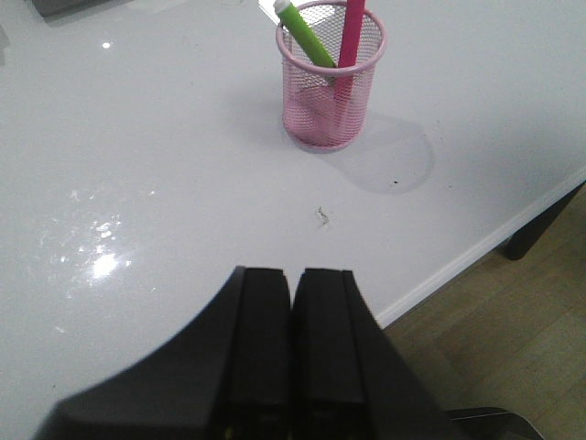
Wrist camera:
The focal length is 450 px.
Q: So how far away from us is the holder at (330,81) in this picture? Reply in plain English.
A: It's 35.0 centimetres away.
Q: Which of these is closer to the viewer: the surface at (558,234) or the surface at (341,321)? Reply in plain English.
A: Closer: the surface at (341,321)
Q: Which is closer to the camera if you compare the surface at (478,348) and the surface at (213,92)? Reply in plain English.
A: The surface at (213,92).
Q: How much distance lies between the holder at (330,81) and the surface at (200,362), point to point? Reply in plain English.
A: That's roughly 30.3 centimetres.
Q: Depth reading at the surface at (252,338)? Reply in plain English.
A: 8.6 centimetres, roughly.
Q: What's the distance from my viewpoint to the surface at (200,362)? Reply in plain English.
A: The depth is 7.5 centimetres.
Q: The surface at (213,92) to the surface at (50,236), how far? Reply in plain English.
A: It's about 20.5 centimetres.
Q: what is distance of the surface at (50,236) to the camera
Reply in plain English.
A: 37.4 centimetres, roughly.
